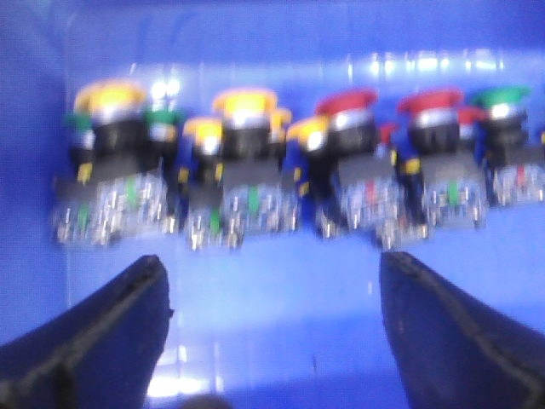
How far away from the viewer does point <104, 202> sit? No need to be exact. About 22 cm.
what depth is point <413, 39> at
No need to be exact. About 31 cm.
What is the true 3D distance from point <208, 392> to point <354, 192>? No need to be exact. About 16 cm.
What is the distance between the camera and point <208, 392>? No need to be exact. About 27 cm.
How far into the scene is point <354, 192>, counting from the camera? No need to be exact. About 23 cm.
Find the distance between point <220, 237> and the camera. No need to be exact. About 26 cm.
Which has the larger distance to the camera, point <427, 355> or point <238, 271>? Point <238, 271>.
